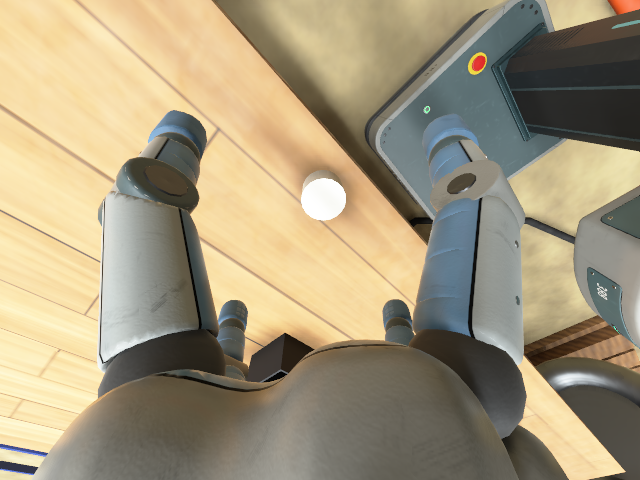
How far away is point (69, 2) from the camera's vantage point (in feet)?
0.552

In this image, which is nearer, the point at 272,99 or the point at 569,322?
the point at 272,99

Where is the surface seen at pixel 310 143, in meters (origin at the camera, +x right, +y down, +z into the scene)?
(-0.009, -0.094, 0.223)

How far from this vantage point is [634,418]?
1189mm

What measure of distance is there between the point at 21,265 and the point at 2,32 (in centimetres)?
26.3

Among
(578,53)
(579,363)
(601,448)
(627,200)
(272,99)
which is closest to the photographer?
(272,99)

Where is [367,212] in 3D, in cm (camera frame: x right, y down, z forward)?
(5.5, -3.2, 26.4)

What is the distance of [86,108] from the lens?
0.668 feet

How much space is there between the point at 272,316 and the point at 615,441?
2.023 m

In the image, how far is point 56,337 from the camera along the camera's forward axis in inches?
14.59

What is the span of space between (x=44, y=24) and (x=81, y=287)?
29.3 centimetres

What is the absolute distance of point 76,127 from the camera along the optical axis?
0.693 feet

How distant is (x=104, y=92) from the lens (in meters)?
0.198

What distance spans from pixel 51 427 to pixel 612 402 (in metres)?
2.398

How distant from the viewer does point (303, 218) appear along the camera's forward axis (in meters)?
0.267

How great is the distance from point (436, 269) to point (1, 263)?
49.0 centimetres

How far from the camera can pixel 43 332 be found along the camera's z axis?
0.363 metres

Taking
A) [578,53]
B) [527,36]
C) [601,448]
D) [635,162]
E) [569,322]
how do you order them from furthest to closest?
[569,322], [635,162], [601,448], [527,36], [578,53]

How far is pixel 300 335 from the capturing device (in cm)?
38.3

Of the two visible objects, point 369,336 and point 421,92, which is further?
point 421,92

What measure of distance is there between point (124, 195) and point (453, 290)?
0.287 feet

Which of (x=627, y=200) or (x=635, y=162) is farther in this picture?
(x=635, y=162)

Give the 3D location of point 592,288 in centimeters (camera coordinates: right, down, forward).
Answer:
(36.7, 6.5, 31.0)
